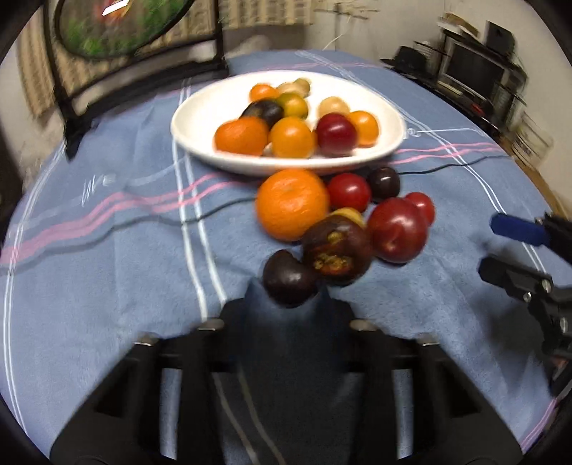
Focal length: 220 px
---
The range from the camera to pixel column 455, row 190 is 6.8 inches.
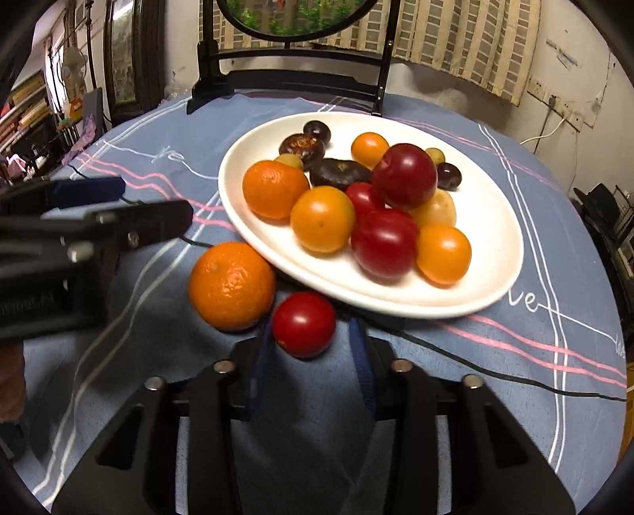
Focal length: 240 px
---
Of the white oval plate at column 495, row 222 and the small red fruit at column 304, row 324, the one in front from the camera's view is the small red fruit.
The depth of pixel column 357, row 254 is 5.2 inches.
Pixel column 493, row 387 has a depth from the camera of 3.9 inches.
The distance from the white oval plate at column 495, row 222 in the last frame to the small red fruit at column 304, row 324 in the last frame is 7.4 inches.
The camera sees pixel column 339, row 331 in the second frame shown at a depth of 4.9 inches.
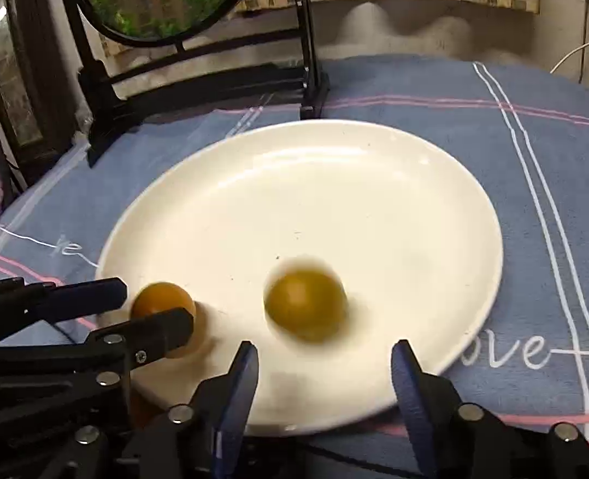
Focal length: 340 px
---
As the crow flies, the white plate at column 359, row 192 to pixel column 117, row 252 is 7.1 inches.
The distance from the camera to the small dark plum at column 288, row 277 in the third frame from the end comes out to 4.3 inches.
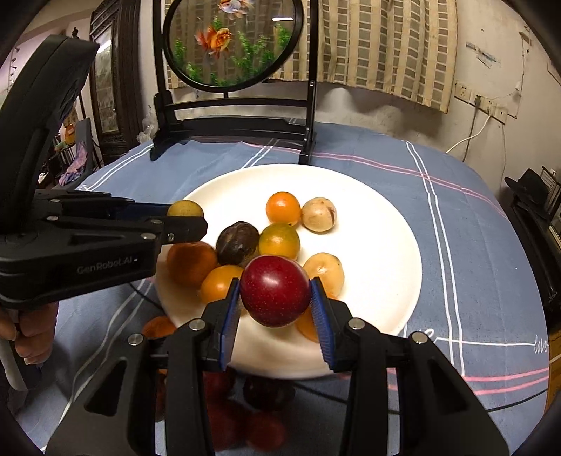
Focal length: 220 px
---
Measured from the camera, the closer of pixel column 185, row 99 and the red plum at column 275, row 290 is the red plum at column 275, row 290.
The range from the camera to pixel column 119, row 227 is 3.0 inches.
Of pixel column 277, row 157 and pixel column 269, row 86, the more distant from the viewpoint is pixel column 269, row 86.
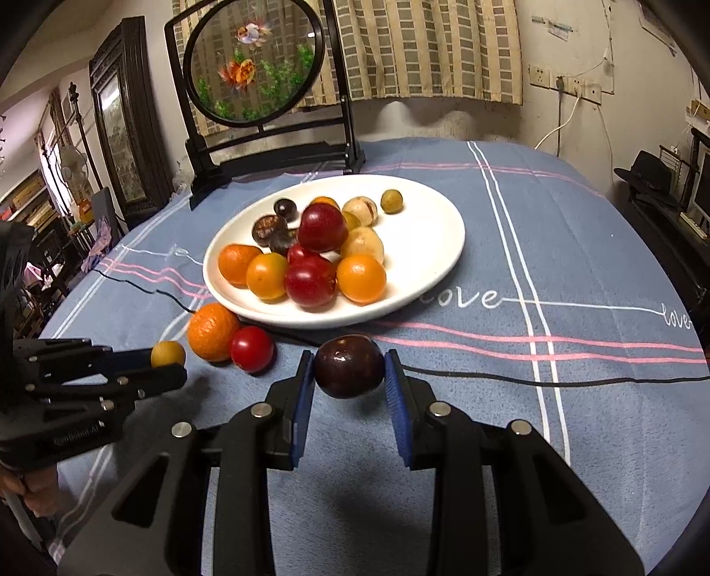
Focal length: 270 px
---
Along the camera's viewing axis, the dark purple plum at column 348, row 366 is 4.2 inches out.
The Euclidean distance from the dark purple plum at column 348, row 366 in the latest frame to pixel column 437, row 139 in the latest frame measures 22.5 inches.
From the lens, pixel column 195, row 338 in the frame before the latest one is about 2.7 inches away.
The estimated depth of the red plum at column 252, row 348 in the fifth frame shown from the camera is 6.7 inches.
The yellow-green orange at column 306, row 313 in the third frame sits 5.7 inches from the camera.
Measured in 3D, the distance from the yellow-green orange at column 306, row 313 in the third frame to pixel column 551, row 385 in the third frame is 5.0 inches.
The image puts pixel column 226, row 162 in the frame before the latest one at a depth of 14.2 inches.
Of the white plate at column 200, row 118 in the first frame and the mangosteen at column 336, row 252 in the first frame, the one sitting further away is the white plate.
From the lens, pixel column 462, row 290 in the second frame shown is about 5.1 inches away.
